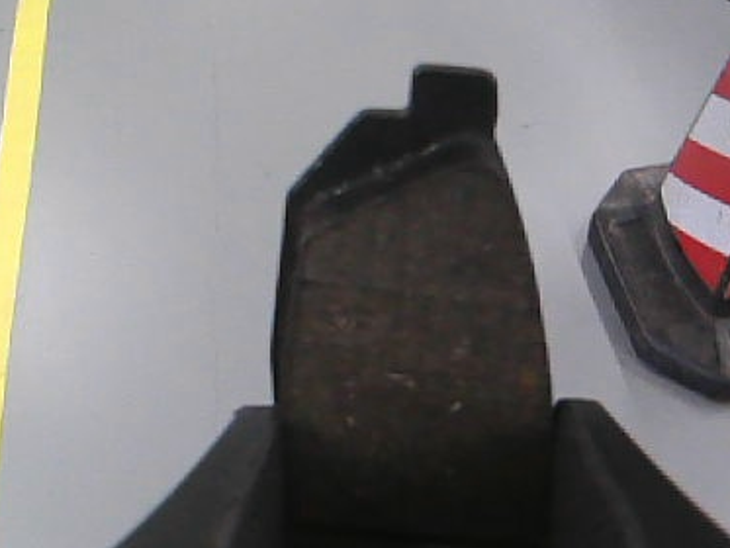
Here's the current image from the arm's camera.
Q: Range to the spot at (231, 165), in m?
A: 1.485 meters or so.
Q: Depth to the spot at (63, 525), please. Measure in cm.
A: 114.2 centimeters or so.
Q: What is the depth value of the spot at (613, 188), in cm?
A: Somewhere near 135.9 centimeters.
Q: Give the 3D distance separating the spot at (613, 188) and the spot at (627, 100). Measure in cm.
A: It's about 25.5 centimeters.
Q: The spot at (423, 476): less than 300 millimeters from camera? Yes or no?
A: Yes
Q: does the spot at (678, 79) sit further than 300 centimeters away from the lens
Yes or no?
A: No
